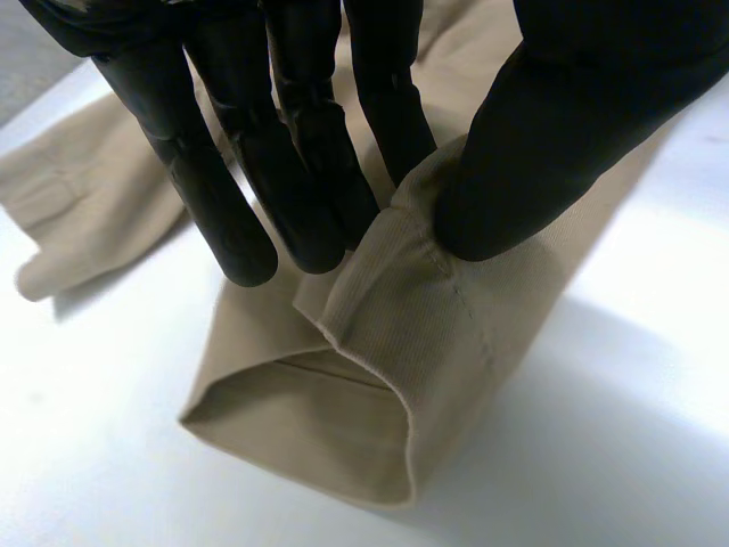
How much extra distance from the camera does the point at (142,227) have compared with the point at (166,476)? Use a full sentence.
The front-to-back separation from the point at (166,476) back to the point at (142,227) is 7.9 centimeters.
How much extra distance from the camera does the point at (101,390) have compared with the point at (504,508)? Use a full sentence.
The front-to-back separation from the point at (504,508) back to the point at (101,390) is 6.1 centimeters.
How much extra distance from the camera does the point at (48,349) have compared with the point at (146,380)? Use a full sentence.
The front-to-back separation from the point at (146,380) back to the point at (48,349) is 3.1 centimeters.
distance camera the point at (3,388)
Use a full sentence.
By my estimate, the point at (3,388) is 21.1 centimeters from the camera.
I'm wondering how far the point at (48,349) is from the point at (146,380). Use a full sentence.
From the point at (146,380) to the point at (48,349) it is 7.2 centimeters.
